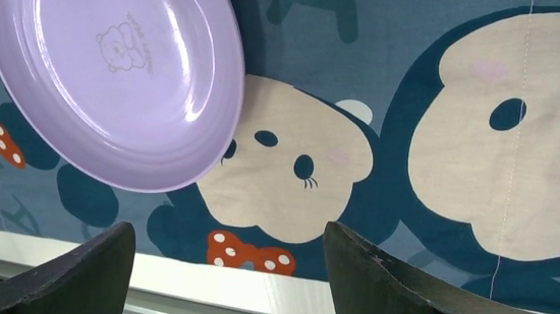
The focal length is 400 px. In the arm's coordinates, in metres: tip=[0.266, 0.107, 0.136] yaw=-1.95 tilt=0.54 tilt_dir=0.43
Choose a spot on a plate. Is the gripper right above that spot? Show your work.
Plate: at (112, 35)
Spot straight below the gripper: (308, 118)
Gap right in the image ≈ -0.137 m
Gap up in the image ≈ 0.040 m
Image right, in the arm's axes = (cos(yaw), sin(yaw)) = (cos(-1.95), sin(-1.95)) = (-0.370, -0.929)
Image up, in the arm's axes = (-sin(yaw), cos(yaw)) = (0.929, -0.370)
Move = gap right · image right + gap up · image up = -0.137 · (-0.370, -0.929) + 0.040 · (0.929, -0.370) = (0.088, 0.112) m
Target = tip + move = (0.266, 0.107) + (0.088, 0.112) = (0.354, 0.219) m
Distance to move = √(0.088² + 0.112²) = 0.142 m
Lined up (within 0.02 m)? 0.142 ≥ 0.02, so no
